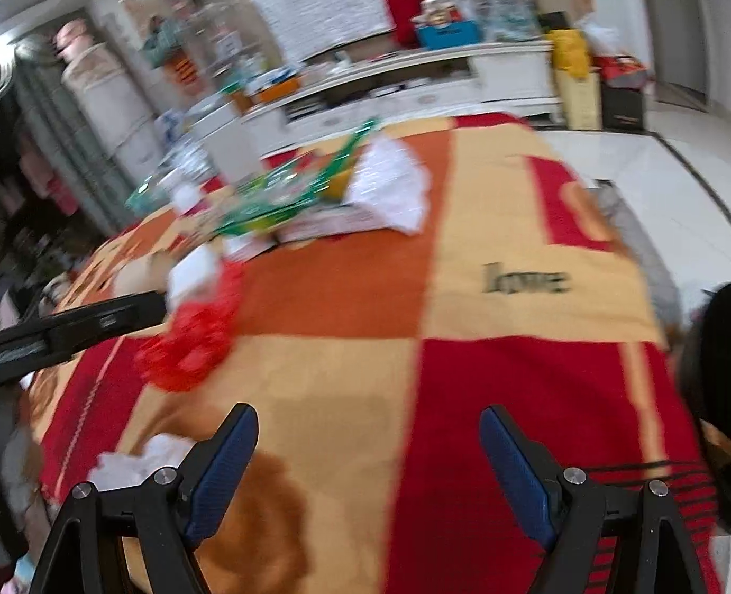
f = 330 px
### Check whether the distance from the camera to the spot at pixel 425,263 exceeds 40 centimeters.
no

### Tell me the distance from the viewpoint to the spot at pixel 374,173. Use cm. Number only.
26.5

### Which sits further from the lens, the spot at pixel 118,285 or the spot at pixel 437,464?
spot at pixel 118,285

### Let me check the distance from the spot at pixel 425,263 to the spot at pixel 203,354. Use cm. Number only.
17.7

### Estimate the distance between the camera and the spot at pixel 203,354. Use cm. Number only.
21.8

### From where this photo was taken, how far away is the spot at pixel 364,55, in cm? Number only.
161.0

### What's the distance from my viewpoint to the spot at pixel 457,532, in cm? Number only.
11.4

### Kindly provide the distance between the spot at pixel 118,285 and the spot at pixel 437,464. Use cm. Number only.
43.1

